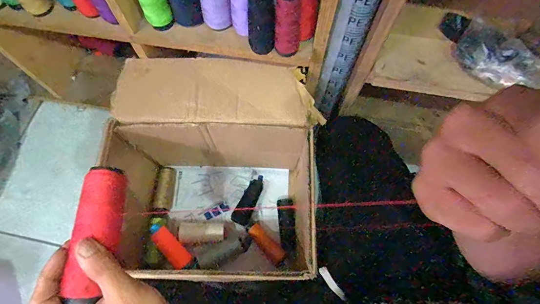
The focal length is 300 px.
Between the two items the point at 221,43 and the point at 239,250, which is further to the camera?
the point at 239,250

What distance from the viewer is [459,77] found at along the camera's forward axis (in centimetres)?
49.8

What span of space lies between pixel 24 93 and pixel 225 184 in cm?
60.4

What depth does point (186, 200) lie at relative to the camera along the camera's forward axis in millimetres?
766

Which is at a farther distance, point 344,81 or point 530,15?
point 344,81

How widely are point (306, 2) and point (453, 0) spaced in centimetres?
28.8

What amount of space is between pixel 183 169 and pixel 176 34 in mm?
367

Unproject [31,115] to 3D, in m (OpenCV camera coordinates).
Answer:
(-0.664, -0.102, 0.826)

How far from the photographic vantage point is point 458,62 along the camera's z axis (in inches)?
19.98

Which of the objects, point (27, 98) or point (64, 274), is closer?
point (64, 274)

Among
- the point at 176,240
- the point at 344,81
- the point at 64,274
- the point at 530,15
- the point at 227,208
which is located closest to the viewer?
the point at 64,274

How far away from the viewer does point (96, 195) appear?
0.266 meters

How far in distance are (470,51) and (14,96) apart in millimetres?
1060

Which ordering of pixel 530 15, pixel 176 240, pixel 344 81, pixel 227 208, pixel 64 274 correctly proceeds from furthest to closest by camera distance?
pixel 227 208, pixel 176 240, pixel 344 81, pixel 530 15, pixel 64 274

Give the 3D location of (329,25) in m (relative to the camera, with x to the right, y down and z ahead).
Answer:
(0.096, -0.204, 0.480)

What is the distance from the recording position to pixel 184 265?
67.0 cm

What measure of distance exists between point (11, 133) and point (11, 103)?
0.078 meters

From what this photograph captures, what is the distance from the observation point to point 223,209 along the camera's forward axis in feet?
2.503

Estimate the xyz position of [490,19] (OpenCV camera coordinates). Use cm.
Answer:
(37.4, -22.4, 50.3)

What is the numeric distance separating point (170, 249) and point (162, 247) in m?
0.016

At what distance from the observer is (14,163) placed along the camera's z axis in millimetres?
799

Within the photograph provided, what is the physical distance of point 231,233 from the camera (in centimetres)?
72.0

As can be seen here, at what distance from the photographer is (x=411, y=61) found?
0.511 meters
